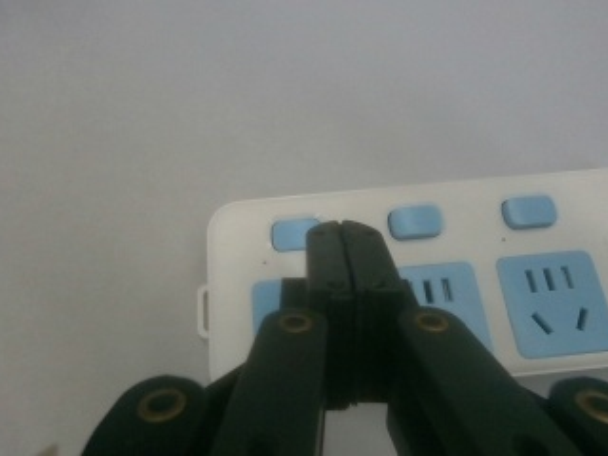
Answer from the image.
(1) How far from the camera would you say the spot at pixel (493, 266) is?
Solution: It's about 14.2 centimetres away.
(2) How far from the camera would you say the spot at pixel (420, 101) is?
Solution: It's about 20.2 centimetres away.
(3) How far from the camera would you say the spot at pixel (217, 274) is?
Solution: It's about 14.3 centimetres away.
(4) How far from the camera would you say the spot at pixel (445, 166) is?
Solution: It's about 19.0 centimetres away.
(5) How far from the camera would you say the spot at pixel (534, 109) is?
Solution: It's about 20.0 centimetres away.
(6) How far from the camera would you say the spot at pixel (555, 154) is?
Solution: It's about 19.2 centimetres away.
